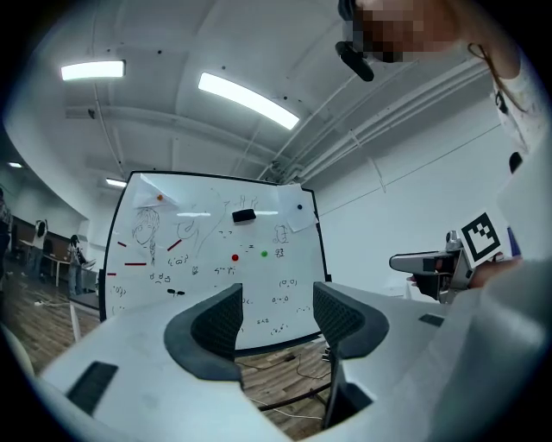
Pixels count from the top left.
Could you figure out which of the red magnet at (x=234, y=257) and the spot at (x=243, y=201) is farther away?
The spot at (x=243, y=201).
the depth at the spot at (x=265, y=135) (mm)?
2094 mm.
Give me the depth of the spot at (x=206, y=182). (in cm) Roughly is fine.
66 cm.
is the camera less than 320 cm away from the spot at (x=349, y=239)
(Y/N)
Y.
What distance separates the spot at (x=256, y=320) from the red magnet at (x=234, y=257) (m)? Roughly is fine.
0.31 m.
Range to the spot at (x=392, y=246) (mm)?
1452 mm.
